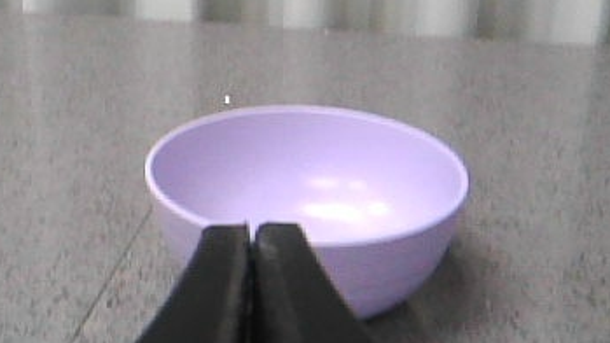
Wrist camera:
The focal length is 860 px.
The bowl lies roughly 29.1 centimeters from the fingertips.
